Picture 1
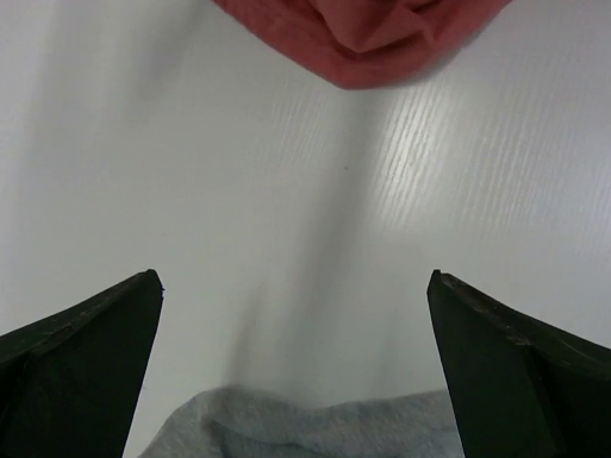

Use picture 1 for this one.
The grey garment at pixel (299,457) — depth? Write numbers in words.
Twelve inches

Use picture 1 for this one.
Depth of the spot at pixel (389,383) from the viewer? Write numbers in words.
Twelve inches

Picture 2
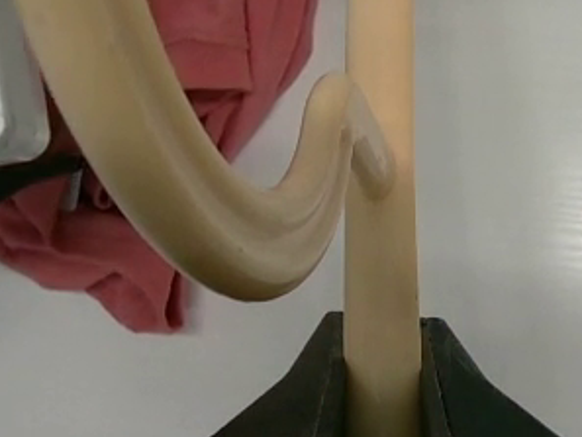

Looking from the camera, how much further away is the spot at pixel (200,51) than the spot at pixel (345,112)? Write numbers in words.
Nine inches

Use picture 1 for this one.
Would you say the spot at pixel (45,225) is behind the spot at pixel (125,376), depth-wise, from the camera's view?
Yes

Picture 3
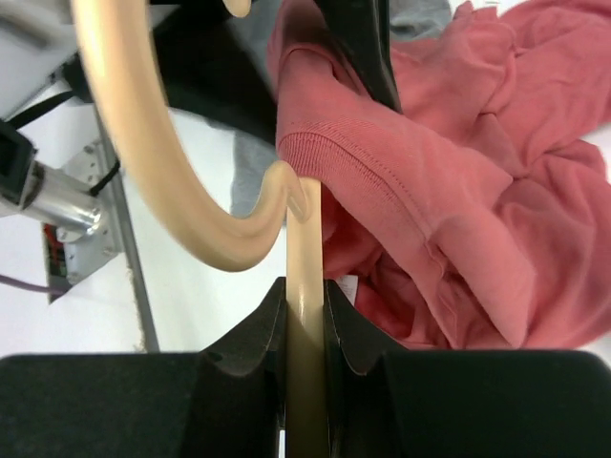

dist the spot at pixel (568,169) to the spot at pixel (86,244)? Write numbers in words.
Twenty inches

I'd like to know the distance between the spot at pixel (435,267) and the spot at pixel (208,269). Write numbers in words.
Eleven inches

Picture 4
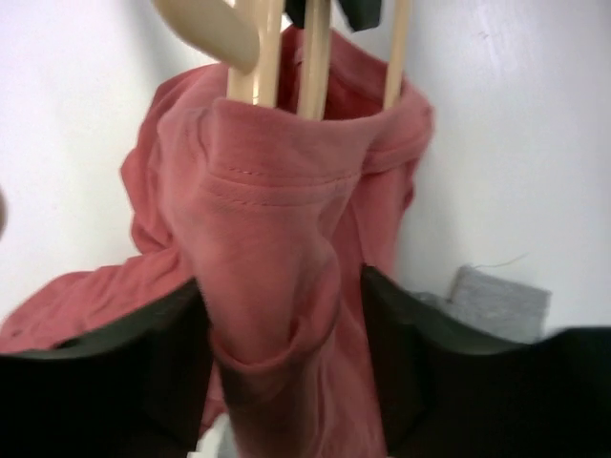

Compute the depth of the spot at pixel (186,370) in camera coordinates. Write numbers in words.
Four inches

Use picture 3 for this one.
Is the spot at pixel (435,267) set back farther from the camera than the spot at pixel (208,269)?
No

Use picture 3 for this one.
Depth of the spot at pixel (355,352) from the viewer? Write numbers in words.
Three inches

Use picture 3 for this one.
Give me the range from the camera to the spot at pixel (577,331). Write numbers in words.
Nine inches

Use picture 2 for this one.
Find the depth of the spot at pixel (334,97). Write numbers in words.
Four inches

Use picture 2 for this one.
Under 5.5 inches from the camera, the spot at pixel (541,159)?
No

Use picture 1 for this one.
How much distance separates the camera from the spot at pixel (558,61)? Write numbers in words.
Twelve inches

